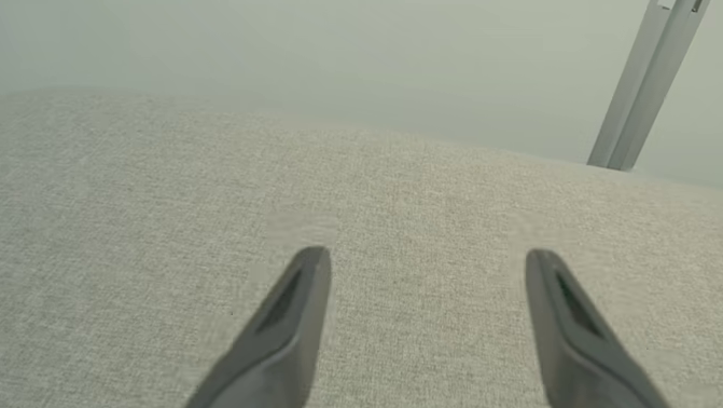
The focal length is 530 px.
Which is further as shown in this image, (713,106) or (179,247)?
(713,106)

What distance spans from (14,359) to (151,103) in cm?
27.1

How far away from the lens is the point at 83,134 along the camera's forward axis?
1.222ft

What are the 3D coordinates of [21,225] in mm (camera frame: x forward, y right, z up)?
(279, -174, -11)

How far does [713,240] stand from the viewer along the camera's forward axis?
1.119 ft

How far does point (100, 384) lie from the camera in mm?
203

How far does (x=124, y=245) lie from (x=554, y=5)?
1.924 ft

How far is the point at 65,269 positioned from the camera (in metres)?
0.254

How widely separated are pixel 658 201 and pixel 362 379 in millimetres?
305

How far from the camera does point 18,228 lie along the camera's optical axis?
0.278m

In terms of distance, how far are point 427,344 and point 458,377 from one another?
0.021 metres

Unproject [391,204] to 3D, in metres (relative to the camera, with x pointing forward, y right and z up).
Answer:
(0.328, 0.019, 0.000)

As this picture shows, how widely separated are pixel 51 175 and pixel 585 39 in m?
0.613

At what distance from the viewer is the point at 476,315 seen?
9.91 inches

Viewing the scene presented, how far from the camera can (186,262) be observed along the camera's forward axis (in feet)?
0.866

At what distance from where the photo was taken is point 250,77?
0.748 m

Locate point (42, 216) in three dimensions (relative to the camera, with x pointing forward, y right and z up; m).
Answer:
(0.287, -0.167, -0.007)

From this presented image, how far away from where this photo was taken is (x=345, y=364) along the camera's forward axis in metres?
0.220

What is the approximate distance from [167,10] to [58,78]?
0.671ft

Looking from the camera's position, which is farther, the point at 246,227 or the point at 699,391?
the point at 246,227

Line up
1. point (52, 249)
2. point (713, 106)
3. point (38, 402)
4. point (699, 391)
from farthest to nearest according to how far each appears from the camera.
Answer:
1. point (713, 106)
2. point (52, 249)
3. point (699, 391)
4. point (38, 402)

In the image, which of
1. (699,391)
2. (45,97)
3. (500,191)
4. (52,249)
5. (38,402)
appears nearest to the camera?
(38,402)

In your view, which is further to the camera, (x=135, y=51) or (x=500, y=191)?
(x=135, y=51)
